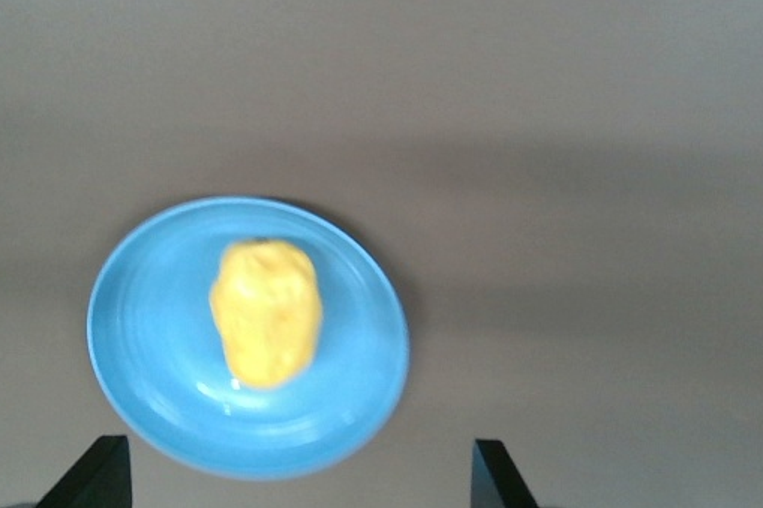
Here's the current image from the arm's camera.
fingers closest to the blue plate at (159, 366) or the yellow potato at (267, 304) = The yellow potato
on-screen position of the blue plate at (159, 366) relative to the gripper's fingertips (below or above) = Above
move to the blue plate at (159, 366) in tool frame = 4.4 inches to the left, then 1.9 inches down, then 8.6 inches forward
